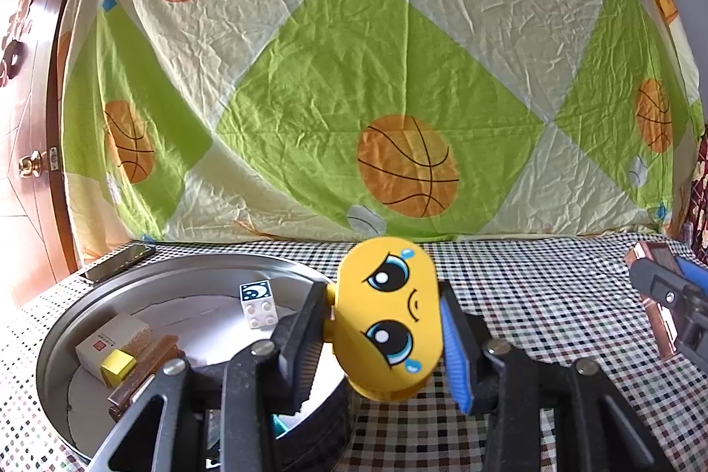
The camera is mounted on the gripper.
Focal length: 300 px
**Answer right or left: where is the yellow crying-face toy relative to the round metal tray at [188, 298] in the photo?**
right

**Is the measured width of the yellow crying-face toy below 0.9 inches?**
no

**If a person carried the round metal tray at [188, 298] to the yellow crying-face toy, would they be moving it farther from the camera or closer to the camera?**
closer

